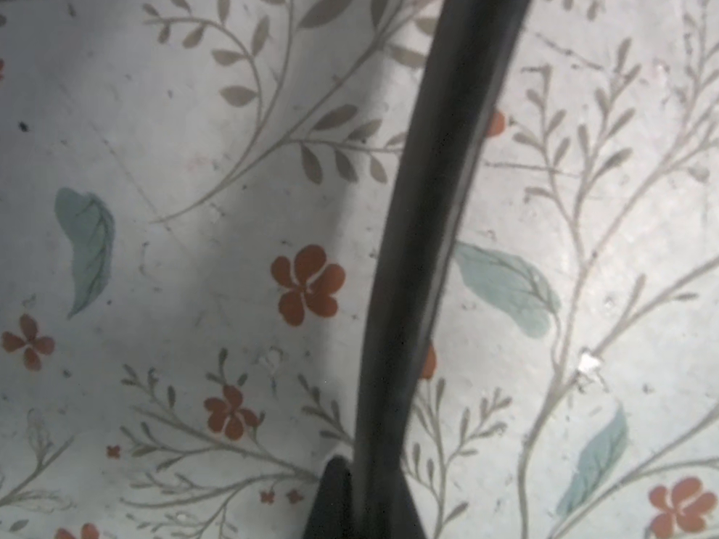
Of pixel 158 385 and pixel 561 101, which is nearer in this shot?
pixel 561 101

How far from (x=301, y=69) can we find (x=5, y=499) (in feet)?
0.421

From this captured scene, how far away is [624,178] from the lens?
0.093 m

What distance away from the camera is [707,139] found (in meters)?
0.089

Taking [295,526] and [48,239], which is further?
[295,526]

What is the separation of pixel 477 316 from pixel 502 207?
2.2 cm

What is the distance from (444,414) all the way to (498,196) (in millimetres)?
48

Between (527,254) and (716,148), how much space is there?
3.9 centimetres

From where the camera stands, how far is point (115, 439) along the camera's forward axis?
12.4cm

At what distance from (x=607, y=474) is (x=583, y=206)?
0.192 feet

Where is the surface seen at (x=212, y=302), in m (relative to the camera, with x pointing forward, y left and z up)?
(0.109, 0.032, -0.006)

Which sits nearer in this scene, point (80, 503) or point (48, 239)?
point (48, 239)

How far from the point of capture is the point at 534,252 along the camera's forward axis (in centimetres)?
9.9

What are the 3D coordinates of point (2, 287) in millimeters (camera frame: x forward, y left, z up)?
(113, 81, -3)

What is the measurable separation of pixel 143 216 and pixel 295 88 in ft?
0.138

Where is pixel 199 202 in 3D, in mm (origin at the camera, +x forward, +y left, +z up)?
(102, 33, 13)

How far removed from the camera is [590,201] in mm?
95

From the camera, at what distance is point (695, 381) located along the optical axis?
10.6 cm

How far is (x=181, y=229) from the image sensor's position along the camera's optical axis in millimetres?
104

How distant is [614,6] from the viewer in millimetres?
83

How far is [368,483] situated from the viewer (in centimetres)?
7.3
